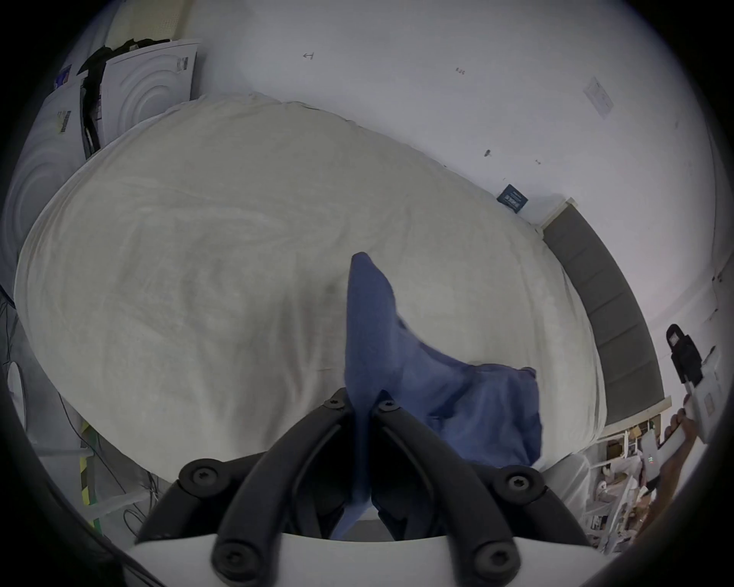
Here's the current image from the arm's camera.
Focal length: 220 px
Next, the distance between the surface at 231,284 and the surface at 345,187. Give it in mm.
311 mm

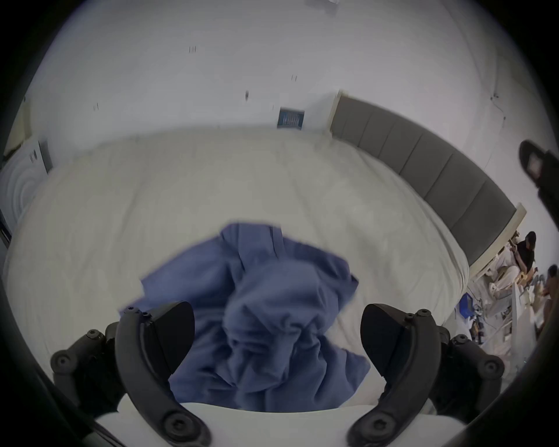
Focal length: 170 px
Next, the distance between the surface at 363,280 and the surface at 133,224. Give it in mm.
458 mm

